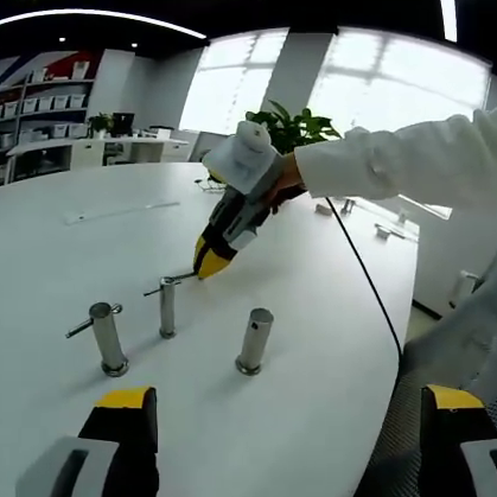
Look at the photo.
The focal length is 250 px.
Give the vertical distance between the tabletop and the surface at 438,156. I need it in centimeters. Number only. 25.1
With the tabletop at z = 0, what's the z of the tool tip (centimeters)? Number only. 8.8
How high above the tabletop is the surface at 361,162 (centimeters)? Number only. 20.5
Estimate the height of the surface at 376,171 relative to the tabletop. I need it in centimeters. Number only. 20.2
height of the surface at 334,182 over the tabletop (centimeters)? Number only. 17.0
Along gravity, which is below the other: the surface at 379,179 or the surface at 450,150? surface at 379,179
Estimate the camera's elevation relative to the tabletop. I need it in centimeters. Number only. 19.2
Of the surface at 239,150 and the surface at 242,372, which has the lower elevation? surface at 242,372
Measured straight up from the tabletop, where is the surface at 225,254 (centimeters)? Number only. 4.8
